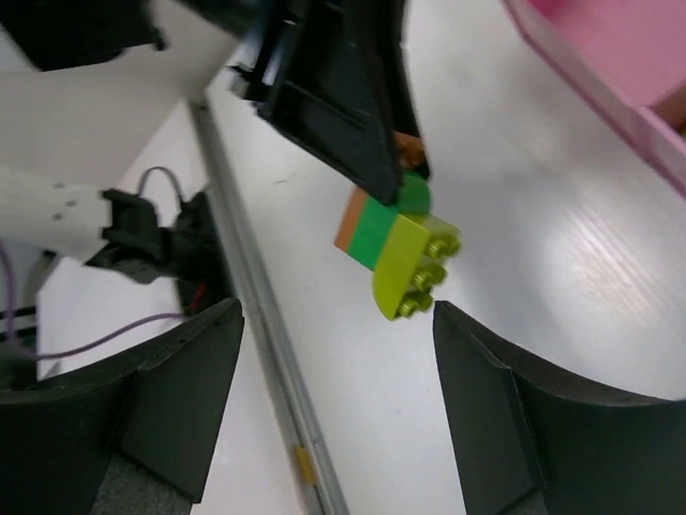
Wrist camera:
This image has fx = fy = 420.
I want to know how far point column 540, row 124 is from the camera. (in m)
0.329 metres.
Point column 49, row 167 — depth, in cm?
69.2 centimetres.
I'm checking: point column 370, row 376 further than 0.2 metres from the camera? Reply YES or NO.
YES.
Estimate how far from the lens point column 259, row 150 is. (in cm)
54.2 centimetres.
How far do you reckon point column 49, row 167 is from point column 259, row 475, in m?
0.612 metres.
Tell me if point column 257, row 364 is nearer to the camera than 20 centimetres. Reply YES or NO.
NO.
